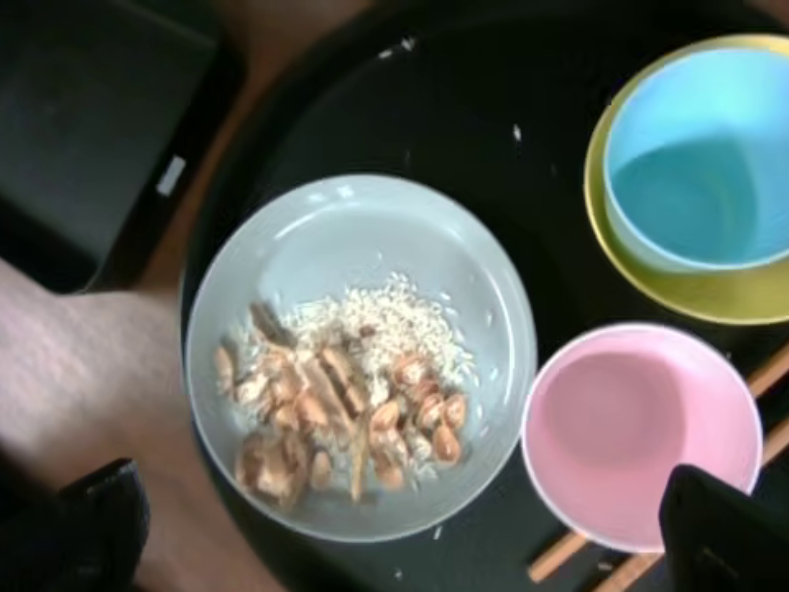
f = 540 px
the blue cup horizontal side vs hand = right
end effector lateral offset to the shallow black tray at 380,107 (cm) = left by 1.1
the shallow black tray at 380,107 vert. offset from the gripper's centerline, wrist cam (cm) = up by 4.1
remaining stroke from the gripper tips to the blue cup (cm) = 16.5
forward gap from fingertips along the approach axis to the bowl at 658,377 (cm) = 11.8
vertical error from the gripper axis to the blue cup, wrist view (cm) = up by 3.2
the bowl at 658,377 horizontal side vs hand = right
